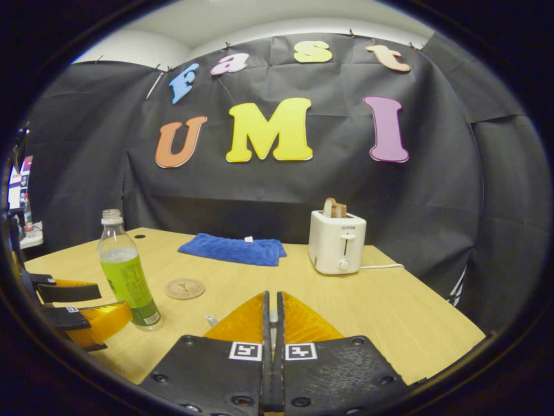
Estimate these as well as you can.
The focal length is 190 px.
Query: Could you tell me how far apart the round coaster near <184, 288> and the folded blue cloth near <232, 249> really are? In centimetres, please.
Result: That's roughly 27.3 centimetres.
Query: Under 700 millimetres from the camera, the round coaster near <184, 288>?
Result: yes
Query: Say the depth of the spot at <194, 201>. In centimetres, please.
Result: The depth is 86.6 centimetres.
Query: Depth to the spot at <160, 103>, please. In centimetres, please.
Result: Roughly 94.2 centimetres.
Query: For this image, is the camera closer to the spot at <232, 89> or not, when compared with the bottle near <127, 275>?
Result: no
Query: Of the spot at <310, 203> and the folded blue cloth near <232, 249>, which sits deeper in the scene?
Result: That's the spot at <310, 203>.
